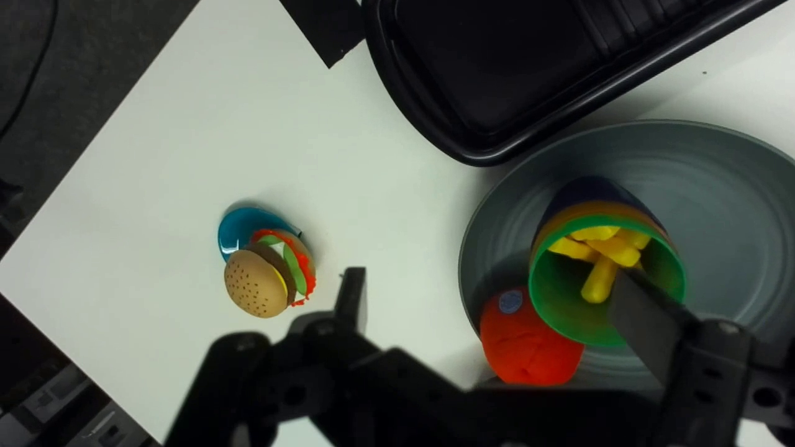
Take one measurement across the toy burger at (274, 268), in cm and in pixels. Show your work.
Real span: about 7.9 cm
Edges: (226, 288), (310, 254)
Span in the image = sqrt((310 - 226)^2 + (288 - 254)^2) = 91 px
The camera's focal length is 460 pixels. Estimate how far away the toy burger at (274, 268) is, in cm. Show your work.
Depth = focal length * real span / span in the image = 460 * 7.9 / 91 = 39.9 cm
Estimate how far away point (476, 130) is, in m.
0.35
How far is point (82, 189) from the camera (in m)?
0.50
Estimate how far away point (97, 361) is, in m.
0.67
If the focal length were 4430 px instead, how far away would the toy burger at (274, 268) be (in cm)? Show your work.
Depth = focal length * real span / span in the image = 4430 * 7.9 / 91 = 384.6 cm
